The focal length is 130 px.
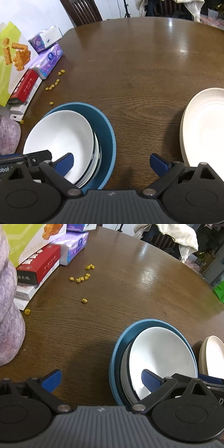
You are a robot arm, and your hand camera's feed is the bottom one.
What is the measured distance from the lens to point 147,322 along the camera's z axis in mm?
179

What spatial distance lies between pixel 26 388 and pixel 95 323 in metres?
0.175

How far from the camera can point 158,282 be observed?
1.210 feet

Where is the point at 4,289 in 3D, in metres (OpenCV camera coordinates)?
(-0.094, -0.042, 0.079)

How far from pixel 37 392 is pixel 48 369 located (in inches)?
4.77

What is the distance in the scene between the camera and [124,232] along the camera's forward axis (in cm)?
128.2

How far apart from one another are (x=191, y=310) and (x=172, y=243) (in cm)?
120.0

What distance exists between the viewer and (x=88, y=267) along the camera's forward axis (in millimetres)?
288

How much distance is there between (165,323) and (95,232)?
0.522 meters

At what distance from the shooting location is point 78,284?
263mm

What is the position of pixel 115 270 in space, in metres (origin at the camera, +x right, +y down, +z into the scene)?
(0.013, -0.179, 0.324)

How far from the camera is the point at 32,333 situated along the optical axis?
18.9 centimetres

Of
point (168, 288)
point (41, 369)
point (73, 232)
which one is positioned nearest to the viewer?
point (41, 369)

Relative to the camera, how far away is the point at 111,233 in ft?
1.536

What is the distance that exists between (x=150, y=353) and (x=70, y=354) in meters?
0.122

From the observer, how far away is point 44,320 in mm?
206

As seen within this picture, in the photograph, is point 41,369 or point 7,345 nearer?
point 7,345

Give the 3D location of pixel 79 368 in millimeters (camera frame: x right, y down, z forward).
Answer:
(-51, 51, 193)

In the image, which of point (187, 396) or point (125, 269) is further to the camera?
point (125, 269)

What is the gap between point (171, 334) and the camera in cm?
17.2

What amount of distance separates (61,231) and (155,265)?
0.354 meters

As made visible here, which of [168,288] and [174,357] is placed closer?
[174,357]

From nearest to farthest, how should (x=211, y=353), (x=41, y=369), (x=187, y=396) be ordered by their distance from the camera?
(x=187, y=396)
(x=41, y=369)
(x=211, y=353)
